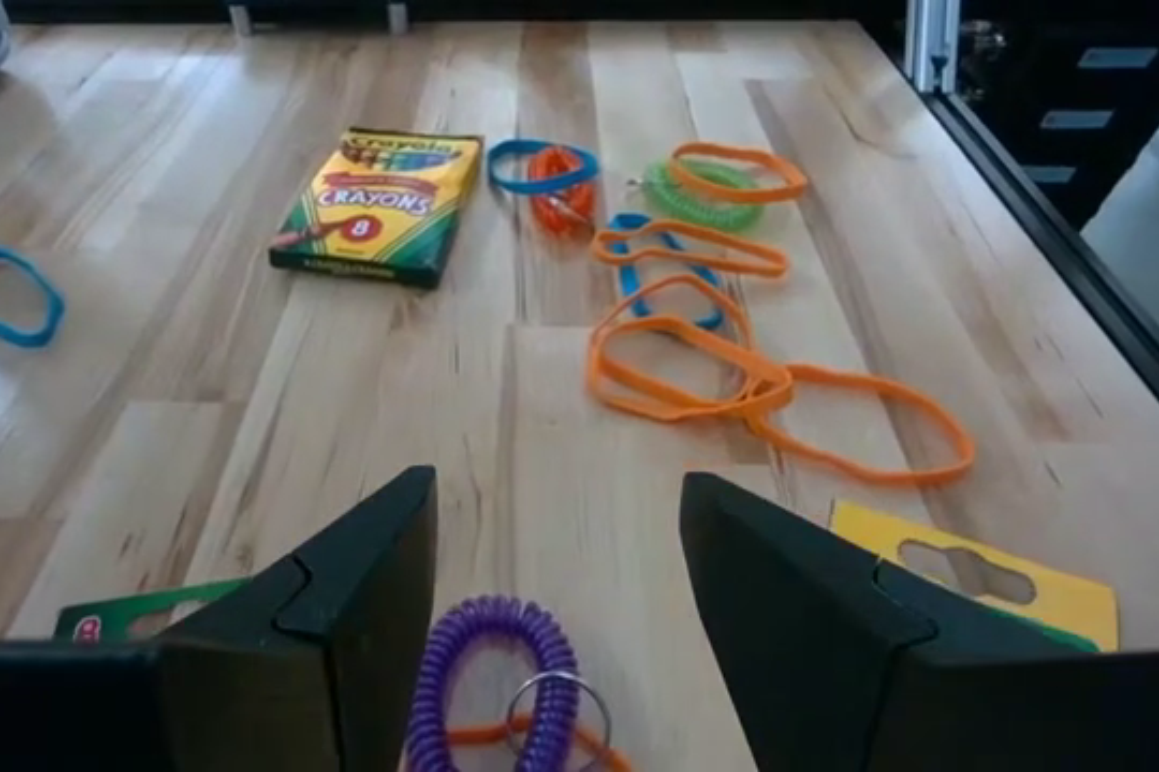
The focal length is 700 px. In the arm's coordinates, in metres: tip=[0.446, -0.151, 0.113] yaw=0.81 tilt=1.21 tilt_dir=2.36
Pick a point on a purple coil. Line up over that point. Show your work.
Purple coil: at (490, 614)
Spot straight below the gripper: (528, 723)
Offset right in the picture ≈ -0.009 m
Offset up in the picture ≈ 0.030 m
Picture right, in the arm's axes = (cos(yaw), sin(yaw)) = (cos(0.81), sin(0.81)) = (0.689, 0.724)
Picture up, in the arm's axes = (-sin(yaw), cos(yaw)) = (-0.724, 0.689)
Move = offset right × picture right + offset up × picture up = -0.009 × (0.689, 0.724) + 0.030 × (-0.724, 0.689) = (-0.028, 0.014) m
New position = tip + move = (0.446, -0.151) + (-0.028, 0.014) = (0.418, -0.137) m
Length of the move = √((-0.028)² + 0.014²) = 0.031 m
Lined up before the move (within 0.02 m)? 0.031 ≥ 0.02, so no
